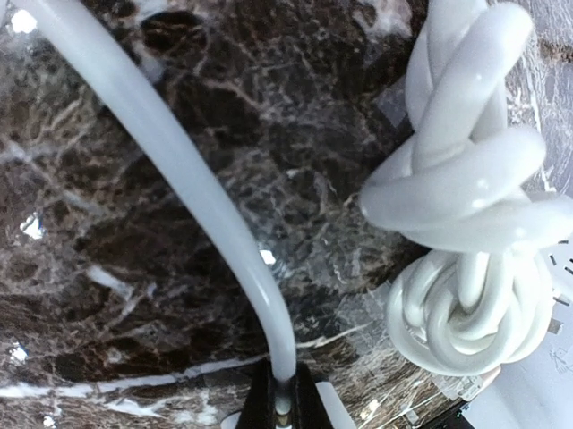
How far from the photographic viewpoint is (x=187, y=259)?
6.2 centimetres

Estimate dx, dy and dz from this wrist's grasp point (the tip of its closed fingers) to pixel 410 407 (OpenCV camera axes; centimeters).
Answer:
(11.6, 11.8, 13.0)

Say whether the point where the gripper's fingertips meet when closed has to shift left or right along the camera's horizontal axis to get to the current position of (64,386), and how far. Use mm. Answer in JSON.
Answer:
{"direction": "left", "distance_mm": 65}

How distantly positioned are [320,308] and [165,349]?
0.150ft

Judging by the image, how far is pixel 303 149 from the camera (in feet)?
0.201

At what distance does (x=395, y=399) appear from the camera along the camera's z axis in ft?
0.600

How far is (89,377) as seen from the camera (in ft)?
0.217

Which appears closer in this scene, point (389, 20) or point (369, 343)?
point (389, 20)

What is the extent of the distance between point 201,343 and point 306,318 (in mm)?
31

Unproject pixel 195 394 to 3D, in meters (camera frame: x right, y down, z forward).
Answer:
(-0.027, 0.058, 0.086)

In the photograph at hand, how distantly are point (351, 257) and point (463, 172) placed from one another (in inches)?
2.07

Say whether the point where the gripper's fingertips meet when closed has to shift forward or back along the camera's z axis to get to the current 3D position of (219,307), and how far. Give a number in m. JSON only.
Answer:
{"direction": "back", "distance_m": 0.020}

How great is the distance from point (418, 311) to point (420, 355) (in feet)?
0.054

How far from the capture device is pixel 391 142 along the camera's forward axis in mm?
70

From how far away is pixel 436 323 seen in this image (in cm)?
7.5

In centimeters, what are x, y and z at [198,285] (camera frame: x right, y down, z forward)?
(-1.8, 1.6, 6.6)

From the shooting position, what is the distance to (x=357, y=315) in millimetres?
99

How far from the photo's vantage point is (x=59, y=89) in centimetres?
3.8

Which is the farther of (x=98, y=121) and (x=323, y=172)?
(x=323, y=172)

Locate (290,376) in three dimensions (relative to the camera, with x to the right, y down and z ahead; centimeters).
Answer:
(0.3, 4.9, 8.4)

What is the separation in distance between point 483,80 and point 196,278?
0.212 ft

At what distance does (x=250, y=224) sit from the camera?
2.54 inches

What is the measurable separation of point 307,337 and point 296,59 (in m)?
0.080

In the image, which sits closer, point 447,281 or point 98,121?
point 98,121

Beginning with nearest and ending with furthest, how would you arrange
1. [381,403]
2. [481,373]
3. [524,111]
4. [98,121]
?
[98,121]
[481,373]
[524,111]
[381,403]

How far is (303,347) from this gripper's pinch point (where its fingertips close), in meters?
0.012

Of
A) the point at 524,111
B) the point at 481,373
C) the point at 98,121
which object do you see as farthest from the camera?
the point at 524,111
